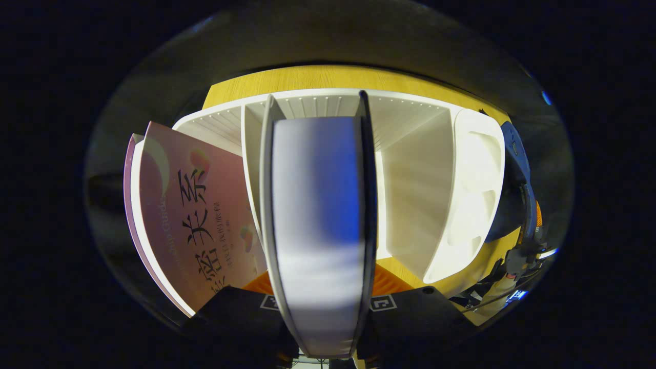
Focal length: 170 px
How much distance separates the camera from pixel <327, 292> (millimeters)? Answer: 61 millimetres
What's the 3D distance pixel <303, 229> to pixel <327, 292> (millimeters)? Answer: 38 millimetres
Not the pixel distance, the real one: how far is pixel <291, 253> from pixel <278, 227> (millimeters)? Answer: 13 millimetres
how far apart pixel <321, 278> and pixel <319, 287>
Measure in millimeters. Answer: 6 millimetres
